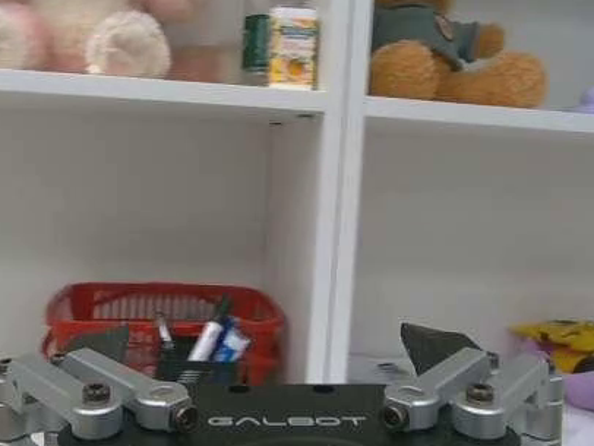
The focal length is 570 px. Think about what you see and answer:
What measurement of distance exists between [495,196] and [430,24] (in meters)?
0.289

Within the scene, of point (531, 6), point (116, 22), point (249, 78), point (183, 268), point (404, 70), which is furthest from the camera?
point (531, 6)

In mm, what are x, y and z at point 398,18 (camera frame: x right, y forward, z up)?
(114, 656, 233)

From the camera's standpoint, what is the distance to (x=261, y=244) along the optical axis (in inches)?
30.11

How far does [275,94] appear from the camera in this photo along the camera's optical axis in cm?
50.6

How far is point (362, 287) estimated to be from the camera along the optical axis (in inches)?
31.91

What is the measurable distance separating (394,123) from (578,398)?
422mm

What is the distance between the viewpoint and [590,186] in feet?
2.857

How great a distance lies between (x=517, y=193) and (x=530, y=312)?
17.7cm

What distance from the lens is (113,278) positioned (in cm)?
72.2

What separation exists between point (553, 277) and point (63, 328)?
688 mm

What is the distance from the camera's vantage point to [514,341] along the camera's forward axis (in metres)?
0.875

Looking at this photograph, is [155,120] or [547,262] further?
[547,262]

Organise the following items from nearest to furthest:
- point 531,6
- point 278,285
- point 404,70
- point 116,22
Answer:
point 116,22
point 404,70
point 278,285
point 531,6

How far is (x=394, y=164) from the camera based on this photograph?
796mm

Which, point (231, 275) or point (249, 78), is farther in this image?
point (231, 275)

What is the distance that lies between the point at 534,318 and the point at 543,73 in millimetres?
408

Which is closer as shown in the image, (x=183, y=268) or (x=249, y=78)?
(x=249, y=78)

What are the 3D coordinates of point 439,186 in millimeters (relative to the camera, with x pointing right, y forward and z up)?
(195, 816, 51)

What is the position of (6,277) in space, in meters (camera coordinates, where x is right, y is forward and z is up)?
(-0.364, 0.688, -0.068)

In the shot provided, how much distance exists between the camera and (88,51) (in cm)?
49.3

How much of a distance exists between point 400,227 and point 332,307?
299mm

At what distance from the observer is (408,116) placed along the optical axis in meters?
0.539
